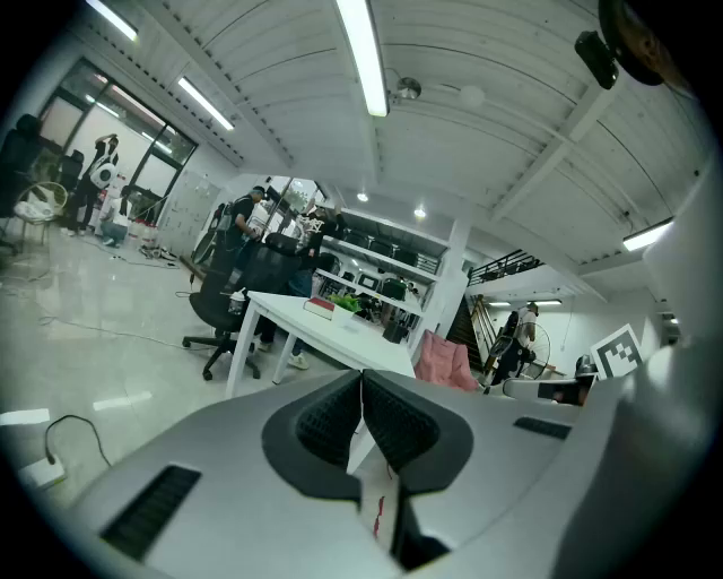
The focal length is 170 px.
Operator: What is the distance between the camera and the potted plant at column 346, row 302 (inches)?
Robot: 34.4 in or so.
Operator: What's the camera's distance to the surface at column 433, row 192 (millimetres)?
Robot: That's 2554 mm.
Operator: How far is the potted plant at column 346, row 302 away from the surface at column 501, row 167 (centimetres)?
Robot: I'd say 242.6 cm.
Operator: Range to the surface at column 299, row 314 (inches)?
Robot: It's roughly 30.9 in from the lens.
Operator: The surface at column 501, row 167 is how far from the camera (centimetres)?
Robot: Roughly 148.9 cm from the viewpoint.
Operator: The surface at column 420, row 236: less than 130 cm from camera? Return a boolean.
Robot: false
